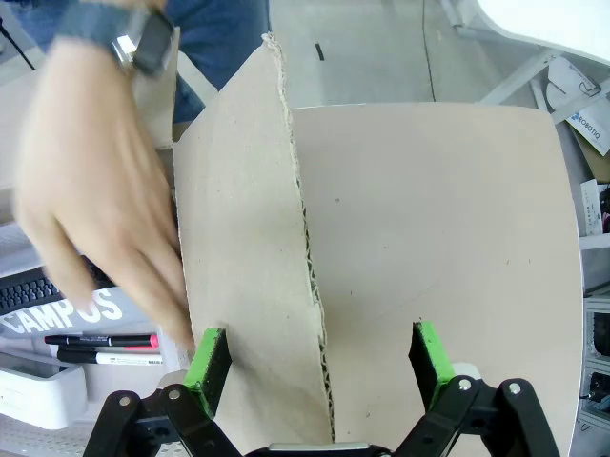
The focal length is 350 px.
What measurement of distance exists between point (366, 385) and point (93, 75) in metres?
0.31

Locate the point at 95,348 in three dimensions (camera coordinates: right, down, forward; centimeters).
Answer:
(-20.5, 11.0, 29.7)

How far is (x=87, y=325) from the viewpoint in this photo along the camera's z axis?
0.30m

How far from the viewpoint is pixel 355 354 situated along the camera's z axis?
286 millimetres

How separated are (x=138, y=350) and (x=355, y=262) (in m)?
0.22

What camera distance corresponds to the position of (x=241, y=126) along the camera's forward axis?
132 millimetres

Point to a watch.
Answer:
(148, 43)

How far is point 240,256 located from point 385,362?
8.00 inches

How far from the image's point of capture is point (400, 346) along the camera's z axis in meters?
0.28

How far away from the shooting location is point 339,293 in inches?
11.54

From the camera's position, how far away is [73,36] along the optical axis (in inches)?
5.68

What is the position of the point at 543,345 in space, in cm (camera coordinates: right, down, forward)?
(24.0, 10.4, 27.2)

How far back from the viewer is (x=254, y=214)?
0.13 m

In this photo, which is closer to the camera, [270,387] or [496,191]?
[270,387]

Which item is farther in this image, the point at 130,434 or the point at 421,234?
the point at 421,234

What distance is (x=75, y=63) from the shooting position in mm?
148

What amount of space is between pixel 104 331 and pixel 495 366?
1.240 ft

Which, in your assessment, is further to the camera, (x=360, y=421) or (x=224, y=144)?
(x=360, y=421)
